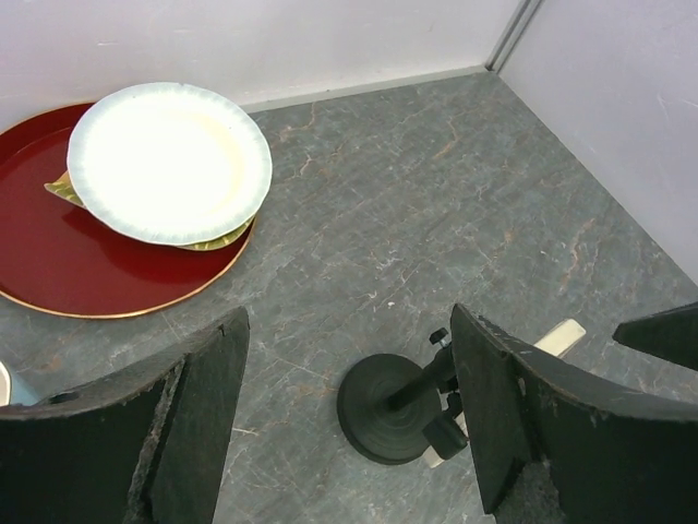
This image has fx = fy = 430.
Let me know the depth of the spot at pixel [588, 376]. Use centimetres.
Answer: 8.8 centimetres
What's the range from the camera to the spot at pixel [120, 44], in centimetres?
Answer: 48.8 centimetres
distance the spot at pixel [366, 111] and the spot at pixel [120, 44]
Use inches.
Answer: 14.0 inches
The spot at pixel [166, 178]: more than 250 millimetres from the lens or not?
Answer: yes
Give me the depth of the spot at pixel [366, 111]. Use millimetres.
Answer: 695 millimetres
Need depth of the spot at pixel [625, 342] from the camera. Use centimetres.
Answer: 25.1 centimetres
